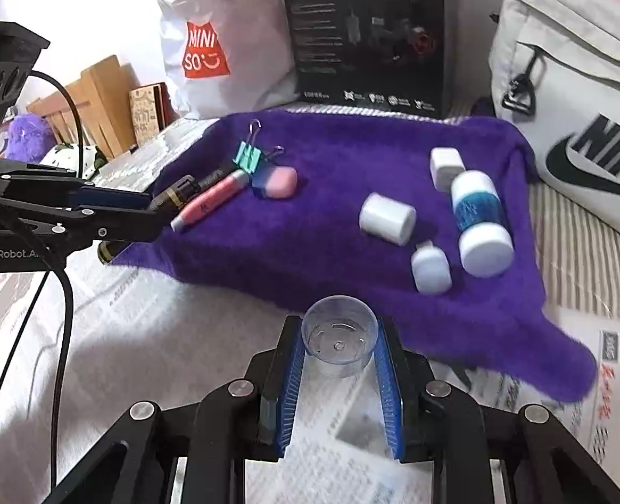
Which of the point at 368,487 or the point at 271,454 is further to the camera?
the point at 368,487

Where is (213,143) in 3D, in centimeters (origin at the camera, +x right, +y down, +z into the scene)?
(-11.3, -12.3, 35.3)

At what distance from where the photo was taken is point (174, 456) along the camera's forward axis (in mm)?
65

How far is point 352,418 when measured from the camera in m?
0.159

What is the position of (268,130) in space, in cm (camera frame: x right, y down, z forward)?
(-4.9, -13.8, 35.6)

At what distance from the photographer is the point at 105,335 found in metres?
0.222

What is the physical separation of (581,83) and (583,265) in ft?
0.493

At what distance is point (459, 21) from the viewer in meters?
0.314

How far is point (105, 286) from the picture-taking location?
0.262 m

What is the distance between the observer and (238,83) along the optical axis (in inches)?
16.03

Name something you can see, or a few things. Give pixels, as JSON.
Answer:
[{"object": "clear plastic cup", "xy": [340, 335]}]

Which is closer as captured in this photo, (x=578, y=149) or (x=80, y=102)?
(x=578, y=149)

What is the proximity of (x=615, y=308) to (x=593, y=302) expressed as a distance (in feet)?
0.075

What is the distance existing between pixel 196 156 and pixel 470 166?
0.931 feet

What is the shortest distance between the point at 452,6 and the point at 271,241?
341 mm

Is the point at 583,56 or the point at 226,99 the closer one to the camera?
the point at 583,56

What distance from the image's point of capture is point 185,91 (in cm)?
44.2

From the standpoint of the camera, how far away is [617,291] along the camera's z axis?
16.2 cm
